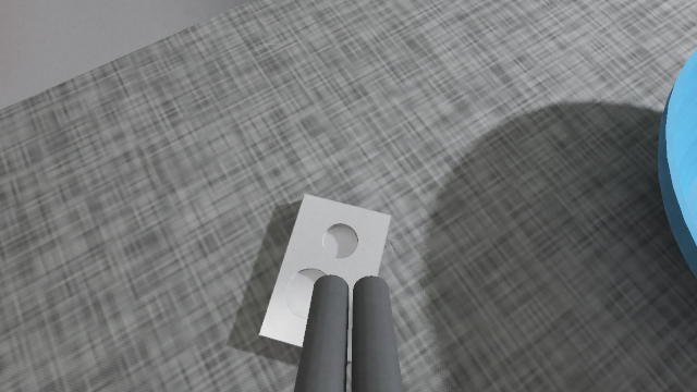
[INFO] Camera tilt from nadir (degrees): 19
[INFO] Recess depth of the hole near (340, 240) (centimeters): 0.6
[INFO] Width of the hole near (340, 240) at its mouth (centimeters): 1.9
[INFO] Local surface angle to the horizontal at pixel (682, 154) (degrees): 39
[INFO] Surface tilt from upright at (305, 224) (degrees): 90
